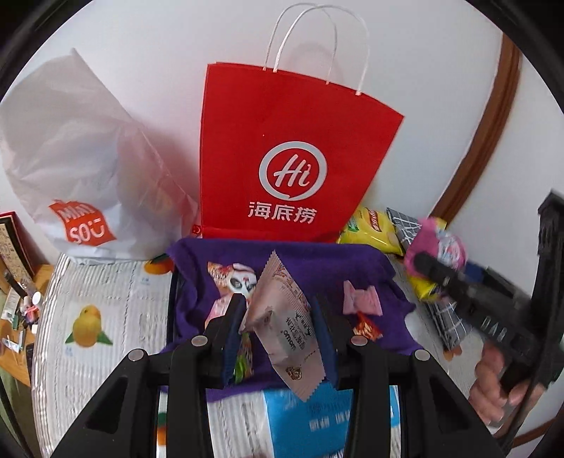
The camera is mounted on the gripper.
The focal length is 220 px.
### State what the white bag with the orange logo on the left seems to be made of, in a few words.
Thin plastic

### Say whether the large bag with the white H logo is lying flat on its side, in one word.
No

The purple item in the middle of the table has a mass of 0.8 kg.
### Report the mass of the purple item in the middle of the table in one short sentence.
The purple item has a mass of 0.8 kg.

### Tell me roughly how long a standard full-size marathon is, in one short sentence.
A standard marathon is about 42.2 kilometres long.

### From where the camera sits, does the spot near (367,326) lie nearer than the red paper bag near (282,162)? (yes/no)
no

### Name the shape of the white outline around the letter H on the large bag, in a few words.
A circle

